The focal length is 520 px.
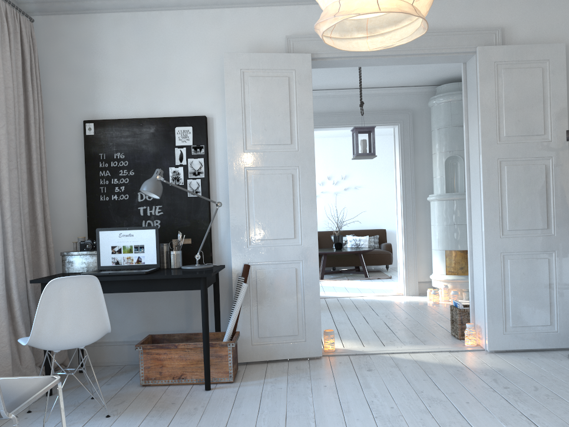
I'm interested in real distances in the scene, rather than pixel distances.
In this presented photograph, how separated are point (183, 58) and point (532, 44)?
2.68 m

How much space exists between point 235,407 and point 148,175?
1914mm

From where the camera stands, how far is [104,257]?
12.2 feet

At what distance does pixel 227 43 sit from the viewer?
13.5ft

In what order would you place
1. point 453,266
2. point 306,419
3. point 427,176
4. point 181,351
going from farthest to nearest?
point 427,176 → point 453,266 → point 181,351 → point 306,419

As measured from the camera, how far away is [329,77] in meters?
6.44

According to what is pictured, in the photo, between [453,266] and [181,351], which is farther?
[453,266]

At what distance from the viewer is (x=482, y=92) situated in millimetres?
3985

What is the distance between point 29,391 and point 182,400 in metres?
1.30

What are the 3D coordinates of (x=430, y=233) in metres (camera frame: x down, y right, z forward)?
(0.27, 1.98, 7.08)

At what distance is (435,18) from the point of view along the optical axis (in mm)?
4089

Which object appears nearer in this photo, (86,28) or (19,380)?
(19,380)

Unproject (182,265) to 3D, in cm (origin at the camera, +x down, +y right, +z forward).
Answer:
(41, -78, 403)

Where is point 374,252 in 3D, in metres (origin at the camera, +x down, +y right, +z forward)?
(0.76, 1.75, 10.12)

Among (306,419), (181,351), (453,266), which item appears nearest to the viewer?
(306,419)

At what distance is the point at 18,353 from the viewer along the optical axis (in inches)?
136

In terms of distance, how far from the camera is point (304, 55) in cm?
402

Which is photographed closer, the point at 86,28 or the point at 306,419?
the point at 306,419

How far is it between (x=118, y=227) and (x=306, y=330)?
159 centimetres

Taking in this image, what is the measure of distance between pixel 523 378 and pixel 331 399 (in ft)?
4.21

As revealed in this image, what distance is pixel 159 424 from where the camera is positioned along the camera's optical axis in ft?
9.17

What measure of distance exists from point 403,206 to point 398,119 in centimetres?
117

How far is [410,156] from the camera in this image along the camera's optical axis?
704cm
